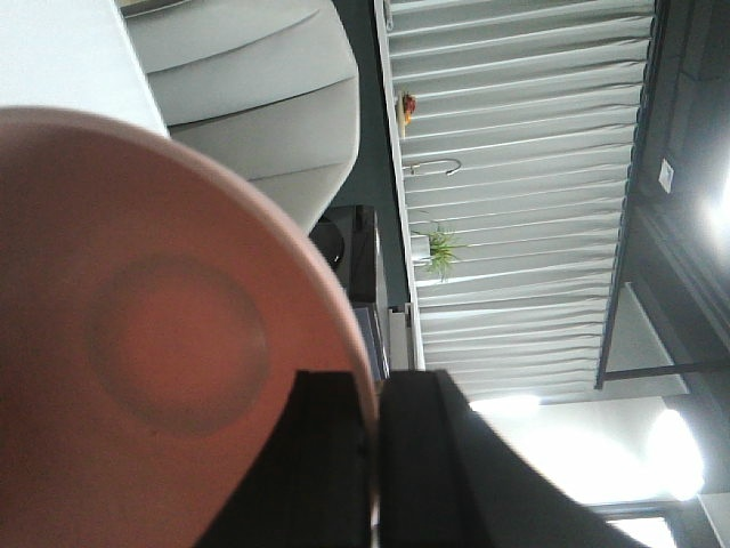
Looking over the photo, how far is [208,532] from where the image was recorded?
70mm

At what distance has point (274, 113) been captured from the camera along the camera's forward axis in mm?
1051

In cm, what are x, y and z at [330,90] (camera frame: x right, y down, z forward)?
(-5.9, -32.2, 106.7)

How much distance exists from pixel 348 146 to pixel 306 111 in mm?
108

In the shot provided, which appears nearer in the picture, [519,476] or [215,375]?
[519,476]

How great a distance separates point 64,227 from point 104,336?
34mm

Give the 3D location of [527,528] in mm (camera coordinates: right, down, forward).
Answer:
(19, 31, 66)

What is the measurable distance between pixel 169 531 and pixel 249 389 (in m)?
0.040

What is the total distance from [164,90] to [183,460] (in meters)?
0.919

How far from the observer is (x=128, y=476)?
15.4 cm

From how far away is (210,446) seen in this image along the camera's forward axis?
0.157m

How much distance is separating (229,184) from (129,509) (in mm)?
99

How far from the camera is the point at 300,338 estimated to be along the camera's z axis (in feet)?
0.474

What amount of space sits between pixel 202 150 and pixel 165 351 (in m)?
0.952

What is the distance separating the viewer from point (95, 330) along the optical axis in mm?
156

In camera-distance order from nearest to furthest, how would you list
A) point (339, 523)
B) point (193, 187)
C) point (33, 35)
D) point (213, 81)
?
point (339, 523) → point (193, 187) → point (33, 35) → point (213, 81)

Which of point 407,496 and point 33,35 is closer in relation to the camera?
point 407,496

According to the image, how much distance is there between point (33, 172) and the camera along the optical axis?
12.5cm

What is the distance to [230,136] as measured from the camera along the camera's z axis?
1046 mm

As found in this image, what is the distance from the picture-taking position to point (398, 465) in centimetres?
8.3

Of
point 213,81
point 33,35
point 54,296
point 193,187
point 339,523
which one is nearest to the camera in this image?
point 339,523

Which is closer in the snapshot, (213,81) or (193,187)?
(193,187)

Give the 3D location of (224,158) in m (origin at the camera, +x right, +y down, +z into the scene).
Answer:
(-0.258, -0.193, 1.057)
